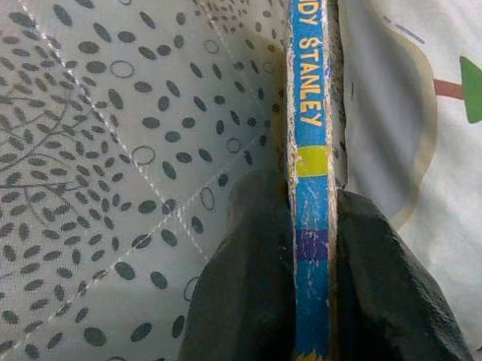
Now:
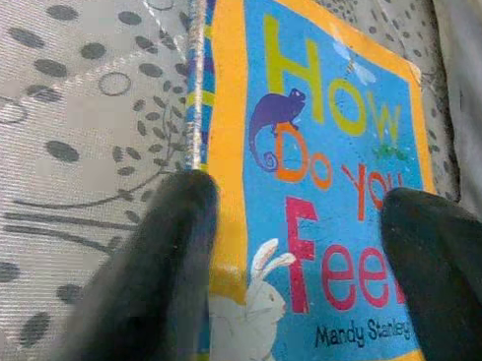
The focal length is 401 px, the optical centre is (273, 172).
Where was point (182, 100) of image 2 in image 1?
moved
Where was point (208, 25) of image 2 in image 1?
moved
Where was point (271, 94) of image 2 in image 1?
moved
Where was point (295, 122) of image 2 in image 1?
moved
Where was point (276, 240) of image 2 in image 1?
moved
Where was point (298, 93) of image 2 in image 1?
moved
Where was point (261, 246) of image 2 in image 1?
moved
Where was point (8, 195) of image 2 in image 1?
out of view
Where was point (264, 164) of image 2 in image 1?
moved
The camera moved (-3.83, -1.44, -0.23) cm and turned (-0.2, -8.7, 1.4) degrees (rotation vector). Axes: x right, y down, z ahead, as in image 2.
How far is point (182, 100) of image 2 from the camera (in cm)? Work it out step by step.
Same point in image 1: it moved, so can't triangulate
Depth by eye ≈ 14.3 cm
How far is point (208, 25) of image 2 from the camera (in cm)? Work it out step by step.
Same point in image 1: it moved, so can't triangulate
Depth by eye ≈ 14.8 cm
